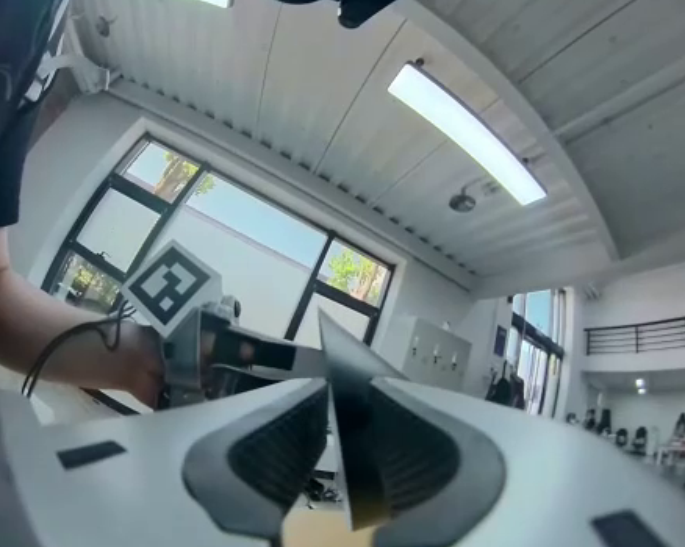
Tell me the distance from the viewpoint to the point at (x=443, y=257).
9.4 ft

Tell me the distance from the viewpoint to the point at (x=412, y=343).
6.6 ft

Tell me the distance from the viewpoint to the point at (x=427, y=282).
9.2 ft

Tell me the distance from the viewpoint to the point at (x=549, y=146).
3.2 ft

Tell me the distance from the viewpoint to the point at (x=487, y=360).
9.8 ft

Tell me the distance from the viewpoint to the point at (x=363, y=233).
8.4 ft

